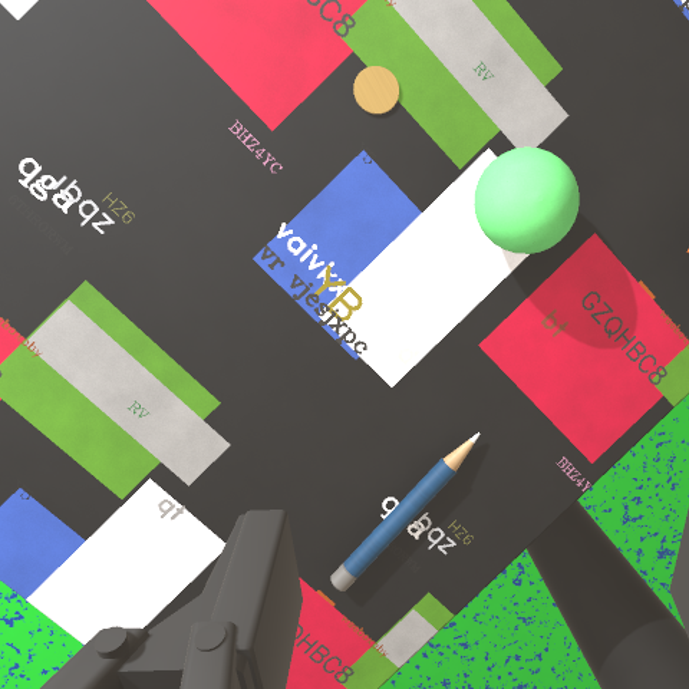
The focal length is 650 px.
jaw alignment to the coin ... left by 1.5 inches, up by 1.8 inches
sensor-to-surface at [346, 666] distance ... 16.4 inches
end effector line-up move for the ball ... right by 1.5 inches, up by 0.1 inches
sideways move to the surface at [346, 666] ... left by 2.6 inches
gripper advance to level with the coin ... 11.5 inches
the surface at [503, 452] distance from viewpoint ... 16.0 inches
